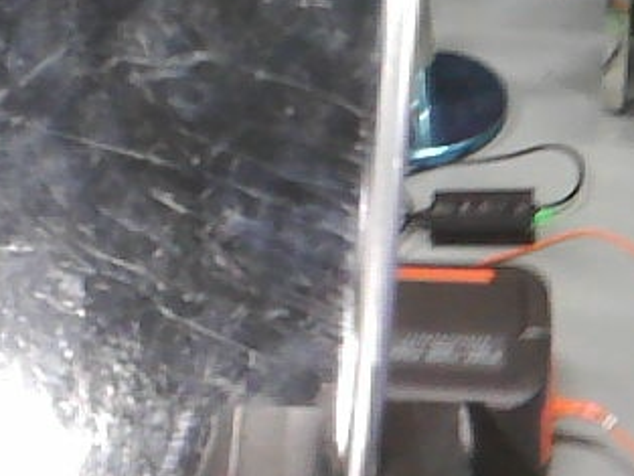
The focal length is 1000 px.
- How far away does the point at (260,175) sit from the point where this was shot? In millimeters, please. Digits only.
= 171
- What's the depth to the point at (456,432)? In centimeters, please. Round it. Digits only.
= 11
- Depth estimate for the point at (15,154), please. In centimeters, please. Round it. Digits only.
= 18
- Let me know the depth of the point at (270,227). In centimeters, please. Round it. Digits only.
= 17
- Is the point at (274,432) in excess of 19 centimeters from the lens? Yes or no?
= No
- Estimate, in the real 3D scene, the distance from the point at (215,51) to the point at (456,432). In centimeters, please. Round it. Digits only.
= 9
